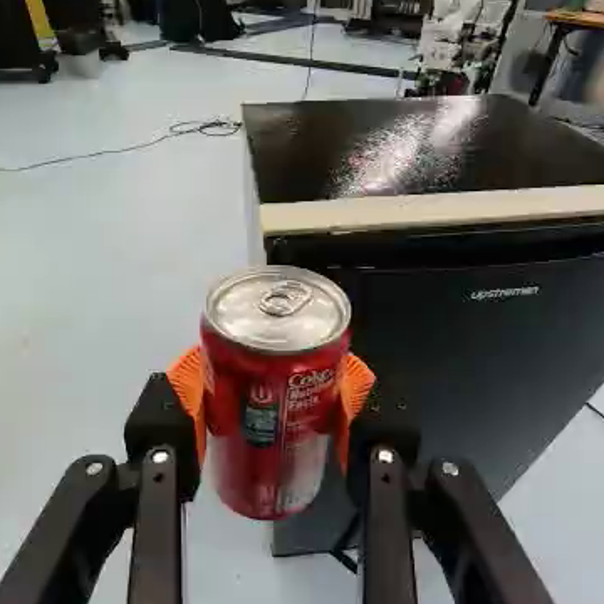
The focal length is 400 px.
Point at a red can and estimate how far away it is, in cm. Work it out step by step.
Pixel: (277, 321)
Opposite edges: (205, 393), (339, 393)
Size in the image = 339 - 205 = 134 px
True size ≈ 5.6 cm
Distance = focal length · true size / size in the image = 400 · 5.6 / 134 = 16.7 cm
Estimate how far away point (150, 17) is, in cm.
615.7
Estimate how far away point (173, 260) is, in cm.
162.7
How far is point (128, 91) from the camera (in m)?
3.443
